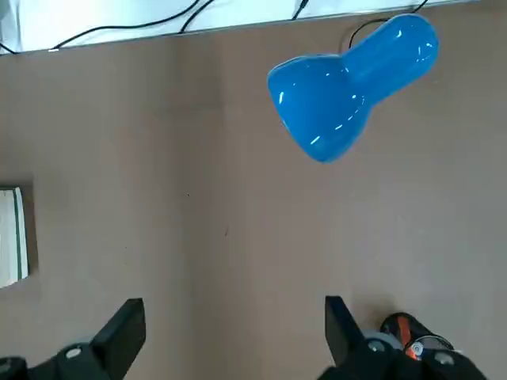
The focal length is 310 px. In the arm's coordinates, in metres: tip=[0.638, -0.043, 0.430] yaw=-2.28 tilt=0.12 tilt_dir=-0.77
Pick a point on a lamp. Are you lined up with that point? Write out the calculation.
Lamp: pixel (325, 94)
Going straight down, the gripper lands at: (249, 222)
Gap right in the picture ~ 0.070 m
Gap up in the picture ~ 0.139 m
Picture right, in the arm's axes = (cos(yaw), sin(yaw)) = (cos(-2.28), sin(-2.28)) = (-0.651, -0.759)
Picture up, in the arm's axes = (-sin(yaw), cos(yaw)) = (0.759, -0.651)
Move = gap right * picture right + gap up * picture up = 0.070 * (-0.651, -0.759) + 0.139 * (0.759, -0.651) = (0.060, -0.144) m
Target = tip + move = (0.638, -0.043) + (0.060, -0.144) = (0.698, -0.187) m
Distance to move = sqrt(0.060**2 + (-0.144)**2) = 0.156 m
Lined up (within 0.02 m)? 0.156 >= 0.02, so no
